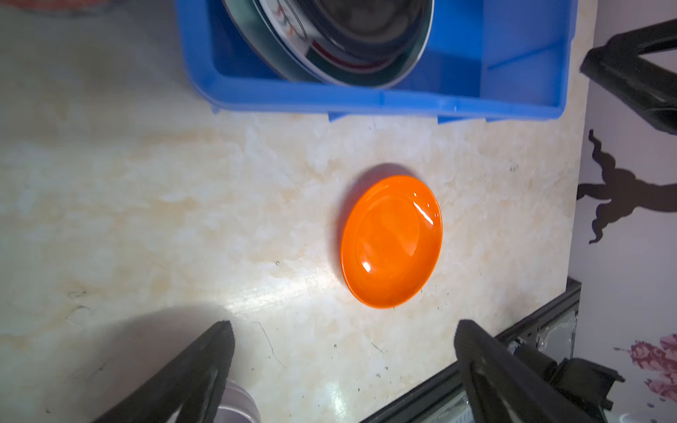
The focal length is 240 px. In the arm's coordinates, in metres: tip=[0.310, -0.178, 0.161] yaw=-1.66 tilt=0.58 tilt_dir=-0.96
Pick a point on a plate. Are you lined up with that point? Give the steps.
Plate: pixel (391, 241)
Spot straight below the gripper: (266, 244)
Offset right in the image ≈ 0.154 m
Offset up in the image ≈ -0.015 m
Image right, in the arm's axes = (cos(yaw), sin(yaw)) = (cos(-1.66), sin(-1.66)) = (-0.089, -0.996)
Image up, in the arm's axes = (-sin(yaw), cos(yaw)) = (0.996, -0.089)
Move = offset right × image right + offset up × image up = 0.154 × (-0.089, -0.996) + (-0.015) × (0.996, -0.089) = (-0.029, -0.152) m
Goal = tip + move = (0.310, -0.178) + (-0.029, -0.152) = (0.281, -0.330) m
Length of the move = √((-0.029)² + (-0.152)²) = 0.155 m
Lined up (within 0.02 m)? 0.155 ≥ 0.02, so no
